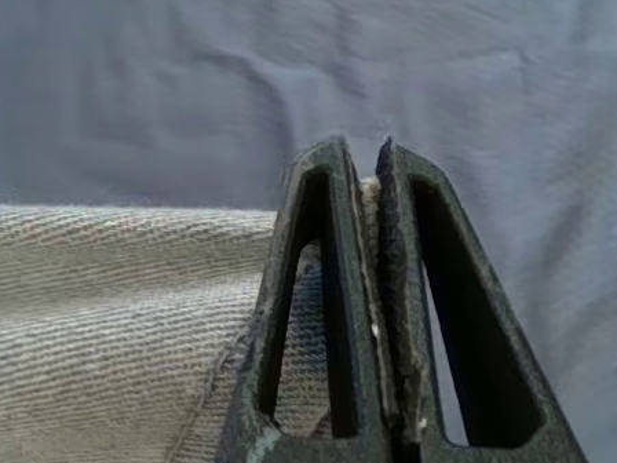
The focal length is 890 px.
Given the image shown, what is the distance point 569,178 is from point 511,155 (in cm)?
4.0

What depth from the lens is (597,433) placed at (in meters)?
0.471

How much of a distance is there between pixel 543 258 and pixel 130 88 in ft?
1.083

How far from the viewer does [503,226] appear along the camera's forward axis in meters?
0.539

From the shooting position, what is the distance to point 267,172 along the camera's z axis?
588 millimetres

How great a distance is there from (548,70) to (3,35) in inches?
17.17

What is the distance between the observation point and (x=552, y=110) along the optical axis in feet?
1.881

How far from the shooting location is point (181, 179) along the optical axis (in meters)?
0.611

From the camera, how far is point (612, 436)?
46.8cm

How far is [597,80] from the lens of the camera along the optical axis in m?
0.578

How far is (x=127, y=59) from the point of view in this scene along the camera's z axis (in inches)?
26.71

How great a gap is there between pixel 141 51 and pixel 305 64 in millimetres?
135

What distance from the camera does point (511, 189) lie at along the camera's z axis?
55.2 centimetres

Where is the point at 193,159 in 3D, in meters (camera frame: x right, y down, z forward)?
(-0.080, -0.052, 0.618)

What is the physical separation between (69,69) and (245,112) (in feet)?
0.524

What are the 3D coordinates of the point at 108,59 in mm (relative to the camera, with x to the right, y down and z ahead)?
(-156, -135, 683)

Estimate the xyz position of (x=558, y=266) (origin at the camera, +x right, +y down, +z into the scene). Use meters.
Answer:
(0.146, 0.020, 0.520)

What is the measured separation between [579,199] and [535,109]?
0.240ft
